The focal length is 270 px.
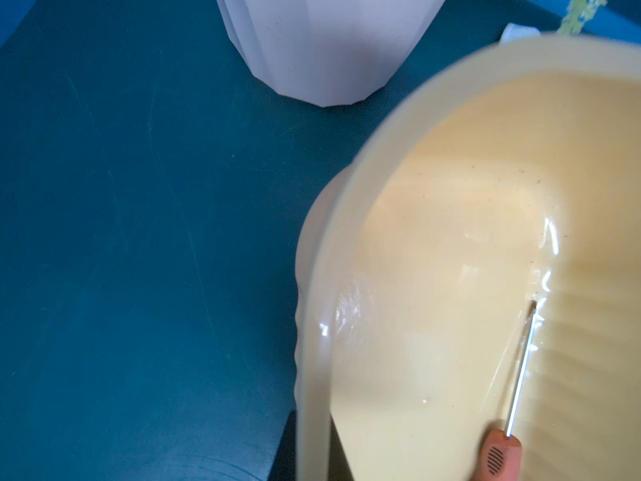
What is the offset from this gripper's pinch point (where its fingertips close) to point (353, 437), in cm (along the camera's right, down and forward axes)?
(2.0, 3.9, 4.0)

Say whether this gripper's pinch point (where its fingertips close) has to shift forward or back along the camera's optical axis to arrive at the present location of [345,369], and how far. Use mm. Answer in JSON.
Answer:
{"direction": "forward", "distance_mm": 38}

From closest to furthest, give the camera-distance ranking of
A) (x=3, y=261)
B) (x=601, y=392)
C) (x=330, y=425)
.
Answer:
(x=330, y=425) < (x=601, y=392) < (x=3, y=261)

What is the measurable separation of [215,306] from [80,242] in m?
0.096

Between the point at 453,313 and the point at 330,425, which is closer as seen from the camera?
the point at 330,425

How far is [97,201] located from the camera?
0.175m

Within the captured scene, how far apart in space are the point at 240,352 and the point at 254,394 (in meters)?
0.026

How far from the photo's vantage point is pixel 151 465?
5.94 inches

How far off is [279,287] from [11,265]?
168 millimetres

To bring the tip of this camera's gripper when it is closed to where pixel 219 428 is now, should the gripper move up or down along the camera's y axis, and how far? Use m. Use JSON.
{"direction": "down", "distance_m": 0.055}

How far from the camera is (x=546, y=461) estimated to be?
0.138m

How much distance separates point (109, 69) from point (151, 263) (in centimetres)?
14.1

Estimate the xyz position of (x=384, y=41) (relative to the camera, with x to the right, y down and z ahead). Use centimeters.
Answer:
(3.7, -10.8, 16.2)

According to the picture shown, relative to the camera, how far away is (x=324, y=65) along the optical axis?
17.4 centimetres

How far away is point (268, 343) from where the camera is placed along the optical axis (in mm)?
175

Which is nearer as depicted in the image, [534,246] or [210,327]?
[534,246]

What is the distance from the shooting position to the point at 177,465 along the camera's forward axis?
6.02 inches

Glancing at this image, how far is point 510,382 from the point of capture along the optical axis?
0.485 ft

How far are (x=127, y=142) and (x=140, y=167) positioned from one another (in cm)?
2.0

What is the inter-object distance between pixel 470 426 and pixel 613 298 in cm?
8.9

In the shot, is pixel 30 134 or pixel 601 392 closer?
pixel 601 392

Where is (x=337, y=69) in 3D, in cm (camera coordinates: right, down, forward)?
(1.1, -10.2, 17.7)

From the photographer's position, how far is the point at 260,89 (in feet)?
0.692

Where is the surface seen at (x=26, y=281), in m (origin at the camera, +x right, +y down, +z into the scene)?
(-0.184, 0.024, 0.159)

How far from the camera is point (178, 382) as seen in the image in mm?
162

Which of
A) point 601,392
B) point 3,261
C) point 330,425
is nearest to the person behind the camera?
point 330,425

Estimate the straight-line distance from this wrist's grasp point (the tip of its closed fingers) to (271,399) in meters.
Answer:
0.091
